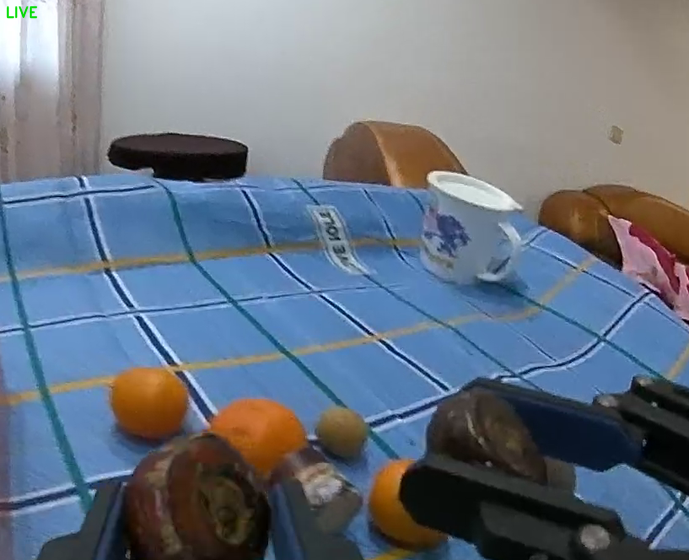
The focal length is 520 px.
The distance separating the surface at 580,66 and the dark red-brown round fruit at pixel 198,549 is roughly 3.2 m.
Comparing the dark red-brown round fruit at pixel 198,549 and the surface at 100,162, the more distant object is the surface at 100,162.
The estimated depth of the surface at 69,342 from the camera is 0.3 m.
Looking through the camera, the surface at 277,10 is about 2.3 m away.
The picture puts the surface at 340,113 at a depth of 2.5 m.
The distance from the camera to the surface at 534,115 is 2.7 m.
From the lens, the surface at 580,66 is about 2.6 m away.
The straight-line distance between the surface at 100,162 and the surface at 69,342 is 2.4 m.
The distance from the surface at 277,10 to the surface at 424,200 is 2.1 m.
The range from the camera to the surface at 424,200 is 0.6 m.
